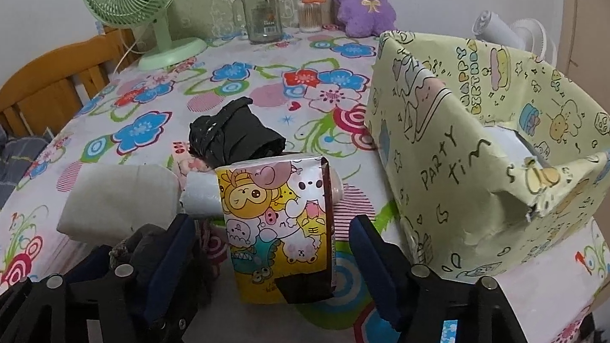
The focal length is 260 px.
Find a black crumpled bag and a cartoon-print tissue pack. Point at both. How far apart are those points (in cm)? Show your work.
Black crumpled bag: pixel (232, 132), depth ≈ 17.6 cm
Cartoon-print tissue pack: pixel (278, 229), depth ≈ 11.3 cm
Offset across the image ≈ 5.7 cm
Depth offset = 17.6 − 11.3 = 6.3 cm
Total distance = √(offset across the image² + depth offset²) = √(5.7² + 6.3²) = 8.5 cm
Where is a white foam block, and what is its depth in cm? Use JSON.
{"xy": [122, 199], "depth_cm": 15.4}
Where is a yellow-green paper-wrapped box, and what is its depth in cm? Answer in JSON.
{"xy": [484, 157], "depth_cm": 6.5}
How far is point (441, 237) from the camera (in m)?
0.092
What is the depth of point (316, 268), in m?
0.113
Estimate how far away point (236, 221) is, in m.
0.115
